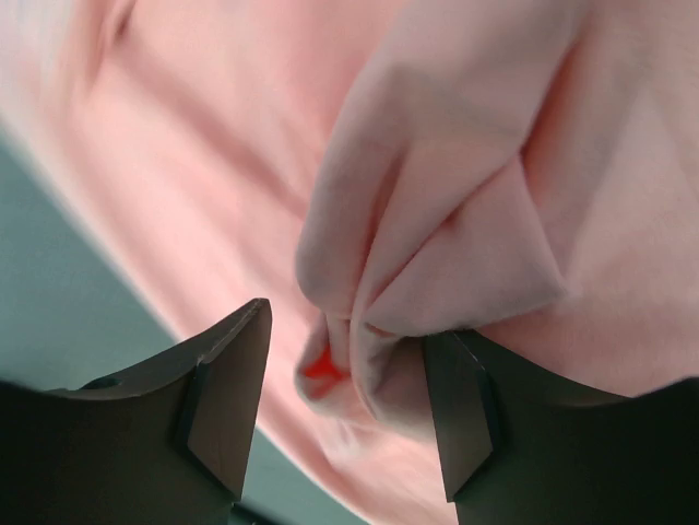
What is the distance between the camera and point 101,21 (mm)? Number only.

168

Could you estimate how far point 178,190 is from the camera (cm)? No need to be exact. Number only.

17

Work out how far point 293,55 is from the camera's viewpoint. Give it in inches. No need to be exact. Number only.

5

